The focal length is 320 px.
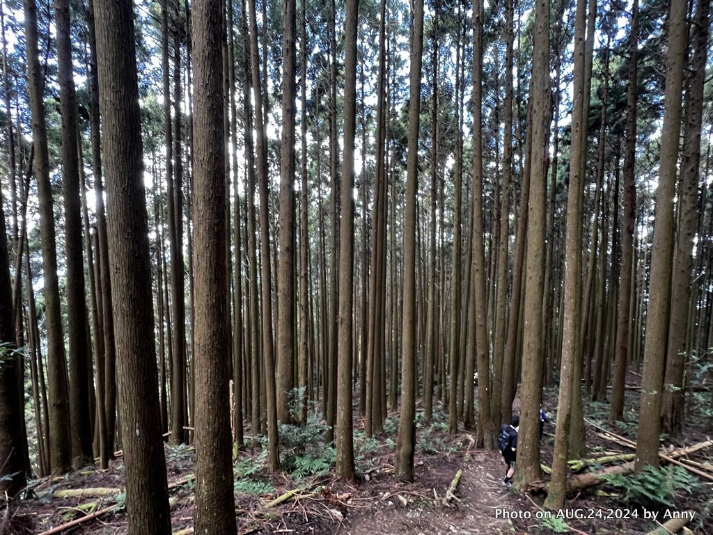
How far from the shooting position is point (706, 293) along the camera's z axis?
13.9 meters

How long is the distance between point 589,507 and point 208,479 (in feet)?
16.2

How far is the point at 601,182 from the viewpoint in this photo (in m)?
8.27

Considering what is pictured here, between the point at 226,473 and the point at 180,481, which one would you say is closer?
the point at 226,473

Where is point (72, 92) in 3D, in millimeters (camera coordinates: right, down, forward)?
(-4278, -2629, 4809)

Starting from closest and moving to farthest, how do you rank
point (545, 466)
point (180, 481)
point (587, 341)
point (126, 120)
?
point (126, 120), point (180, 481), point (545, 466), point (587, 341)

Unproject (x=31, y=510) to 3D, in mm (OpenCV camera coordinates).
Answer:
(-3907, 2932, 3846)

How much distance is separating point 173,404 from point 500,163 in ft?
43.8

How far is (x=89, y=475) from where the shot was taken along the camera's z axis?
4.81 metres

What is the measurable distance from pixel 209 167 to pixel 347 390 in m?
3.58

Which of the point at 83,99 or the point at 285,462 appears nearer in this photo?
the point at 285,462

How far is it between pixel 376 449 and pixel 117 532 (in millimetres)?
4522

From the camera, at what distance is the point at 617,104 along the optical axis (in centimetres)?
898

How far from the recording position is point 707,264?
13.2 metres

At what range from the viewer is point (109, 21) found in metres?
2.43

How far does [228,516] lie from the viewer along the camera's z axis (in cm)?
273

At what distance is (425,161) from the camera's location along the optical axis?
13.2 m

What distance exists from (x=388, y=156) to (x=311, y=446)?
8451 mm

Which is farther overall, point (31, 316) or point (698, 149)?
point (31, 316)

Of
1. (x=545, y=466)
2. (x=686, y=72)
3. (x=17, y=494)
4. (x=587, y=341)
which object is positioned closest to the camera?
(x=17, y=494)

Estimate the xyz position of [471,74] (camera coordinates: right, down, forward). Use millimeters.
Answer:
(3387, -5724, 9453)

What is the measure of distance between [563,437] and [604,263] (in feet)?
25.0

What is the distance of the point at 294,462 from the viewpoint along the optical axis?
526 centimetres
